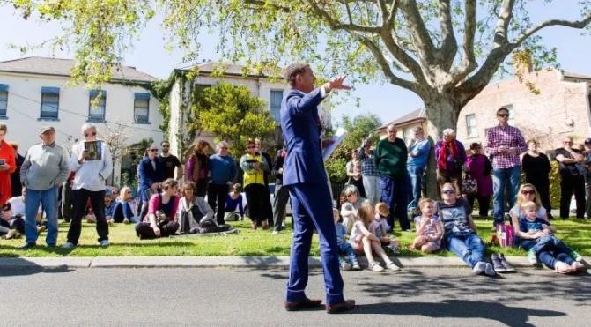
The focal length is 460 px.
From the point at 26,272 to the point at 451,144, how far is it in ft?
24.9

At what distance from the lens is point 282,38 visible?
10586mm

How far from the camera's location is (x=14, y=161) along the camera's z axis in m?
7.63

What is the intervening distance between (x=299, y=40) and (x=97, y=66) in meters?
4.48

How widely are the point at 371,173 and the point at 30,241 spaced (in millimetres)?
6291

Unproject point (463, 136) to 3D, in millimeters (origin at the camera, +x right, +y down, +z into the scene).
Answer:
(13810, -2241, 37656)

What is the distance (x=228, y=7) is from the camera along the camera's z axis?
9.34 meters

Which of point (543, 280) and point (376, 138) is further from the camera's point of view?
point (376, 138)

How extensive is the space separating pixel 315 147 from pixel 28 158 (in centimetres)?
533

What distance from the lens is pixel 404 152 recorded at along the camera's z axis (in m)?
8.80

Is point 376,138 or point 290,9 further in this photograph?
point 376,138

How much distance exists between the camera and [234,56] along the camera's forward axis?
11.1 metres

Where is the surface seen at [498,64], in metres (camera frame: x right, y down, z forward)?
(4.56, -2.21, 10.28)

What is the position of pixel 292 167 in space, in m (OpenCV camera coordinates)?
(-0.02, 0.04, 3.81)

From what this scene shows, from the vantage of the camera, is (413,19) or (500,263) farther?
(413,19)

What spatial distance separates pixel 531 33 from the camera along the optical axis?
10.7 m

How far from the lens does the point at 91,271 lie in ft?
17.7

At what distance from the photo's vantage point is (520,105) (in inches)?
1304

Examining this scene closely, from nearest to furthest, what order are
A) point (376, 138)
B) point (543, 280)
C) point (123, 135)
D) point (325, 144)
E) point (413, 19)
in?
point (325, 144)
point (543, 280)
point (413, 19)
point (123, 135)
point (376, 138)

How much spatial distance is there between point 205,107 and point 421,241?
24314mm

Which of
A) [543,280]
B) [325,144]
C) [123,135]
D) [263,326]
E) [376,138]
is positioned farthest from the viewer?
[376,138]

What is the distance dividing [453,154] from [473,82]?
183 centimetres

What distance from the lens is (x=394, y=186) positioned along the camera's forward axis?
8.59m
